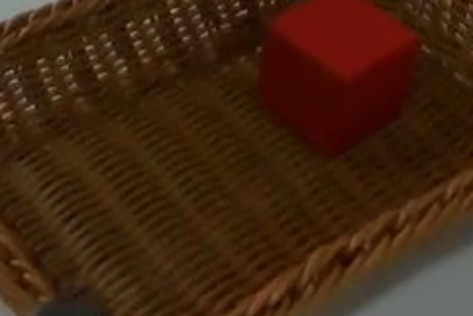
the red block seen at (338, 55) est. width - 7 cm
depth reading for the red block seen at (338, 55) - 51 cm
